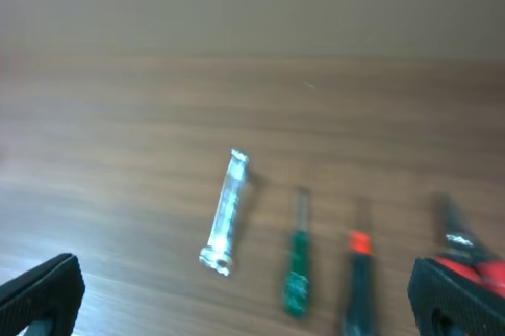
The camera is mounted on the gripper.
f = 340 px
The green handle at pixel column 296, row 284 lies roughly 0.17 m from the fingertips.
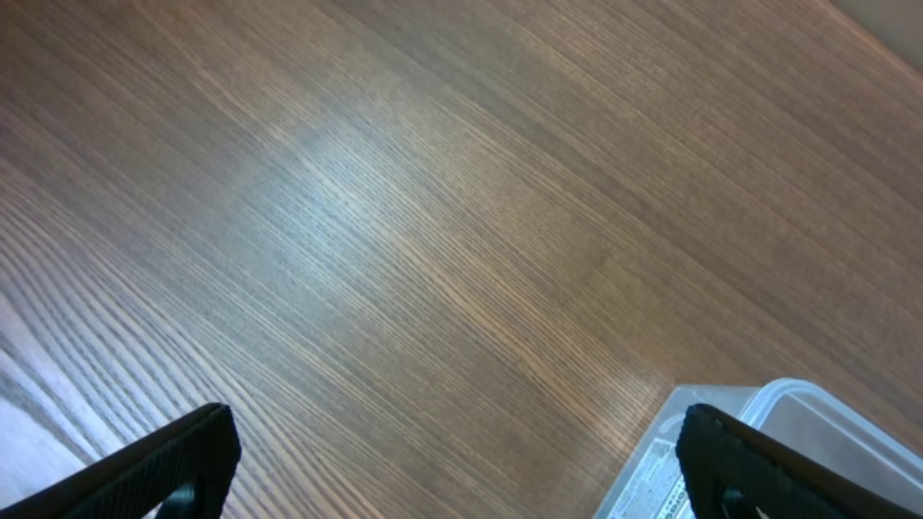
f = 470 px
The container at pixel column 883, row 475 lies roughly 0.37 m from the fingertips.
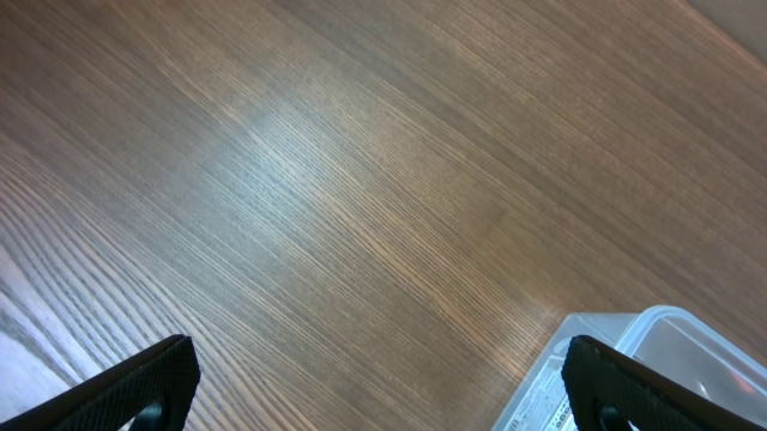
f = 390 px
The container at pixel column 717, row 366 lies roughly 0.36 m from the fingertips.
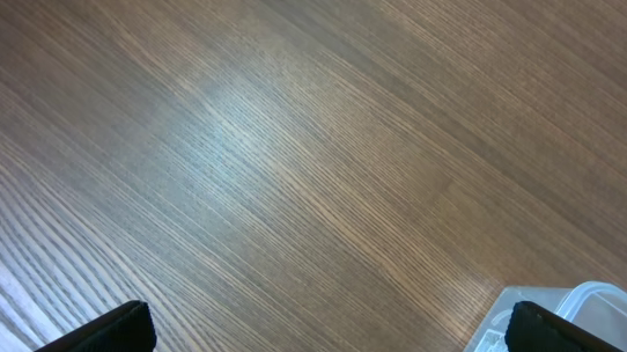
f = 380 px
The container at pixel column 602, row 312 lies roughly 0.32 m from the fingertips.
